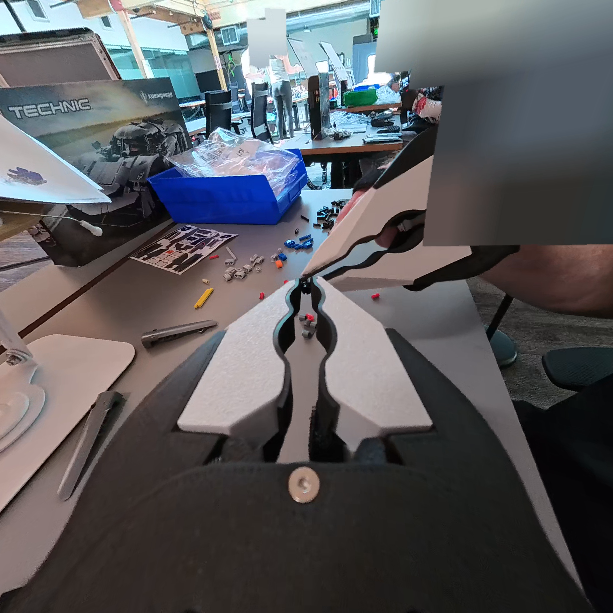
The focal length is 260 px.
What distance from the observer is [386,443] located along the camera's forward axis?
6.1 cm

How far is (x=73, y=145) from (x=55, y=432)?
482 mm

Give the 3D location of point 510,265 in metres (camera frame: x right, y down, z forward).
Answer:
(0.204, -0.041, 0.256)

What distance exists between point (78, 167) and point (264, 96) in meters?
3.204

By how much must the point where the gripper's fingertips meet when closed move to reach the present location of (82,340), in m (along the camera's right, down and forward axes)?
(-0.288, 0.059, 0.179)

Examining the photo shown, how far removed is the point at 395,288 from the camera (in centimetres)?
34.9

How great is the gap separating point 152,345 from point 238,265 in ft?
0.614

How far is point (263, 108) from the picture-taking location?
2.980 metres

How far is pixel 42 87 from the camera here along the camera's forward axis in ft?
1.319

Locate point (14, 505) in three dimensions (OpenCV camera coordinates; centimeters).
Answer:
(-22.8, 15.5, 20.0)

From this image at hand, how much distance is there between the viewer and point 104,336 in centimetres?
33.8

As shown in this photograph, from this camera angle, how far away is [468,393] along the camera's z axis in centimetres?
22.9

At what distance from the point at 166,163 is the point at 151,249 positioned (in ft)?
0.778

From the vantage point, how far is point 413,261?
5.99 inches

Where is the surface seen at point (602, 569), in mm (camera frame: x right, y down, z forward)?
(218, 193, 189)

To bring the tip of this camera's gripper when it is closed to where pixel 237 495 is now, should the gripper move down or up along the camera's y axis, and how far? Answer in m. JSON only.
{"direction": "down", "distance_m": 0.050}

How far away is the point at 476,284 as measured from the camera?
1480mm

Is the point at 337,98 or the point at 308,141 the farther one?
the point at 337,98

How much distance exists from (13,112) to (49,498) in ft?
1.733

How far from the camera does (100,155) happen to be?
19.16 inches

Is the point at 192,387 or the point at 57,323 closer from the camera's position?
the point at 192,387

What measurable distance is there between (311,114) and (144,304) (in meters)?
1.782

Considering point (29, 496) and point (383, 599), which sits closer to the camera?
point (383, 599)

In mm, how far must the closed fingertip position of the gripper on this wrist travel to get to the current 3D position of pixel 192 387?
93

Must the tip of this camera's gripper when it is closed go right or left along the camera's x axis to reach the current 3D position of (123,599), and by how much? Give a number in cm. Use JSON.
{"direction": "left", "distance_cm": 2.7}

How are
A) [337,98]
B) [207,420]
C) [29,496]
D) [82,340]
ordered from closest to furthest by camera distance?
[207,420]
[29,496]
[82,340]
[337,98]

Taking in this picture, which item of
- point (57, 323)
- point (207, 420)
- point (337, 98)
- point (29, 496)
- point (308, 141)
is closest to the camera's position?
point (207, 420)
